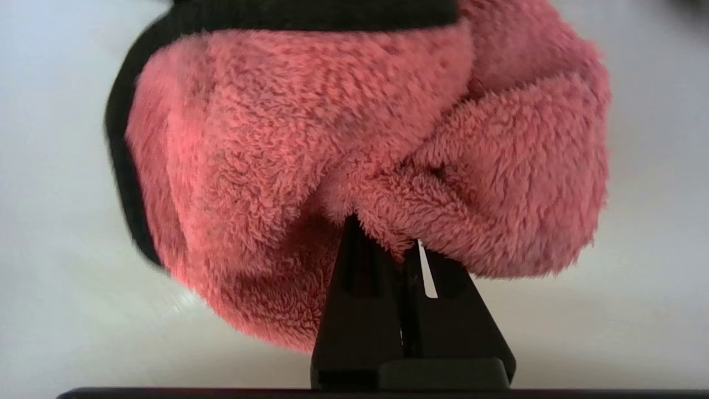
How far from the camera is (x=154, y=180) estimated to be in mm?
117

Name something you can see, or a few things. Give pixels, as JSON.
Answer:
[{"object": "towel", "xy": [332, 167]}]
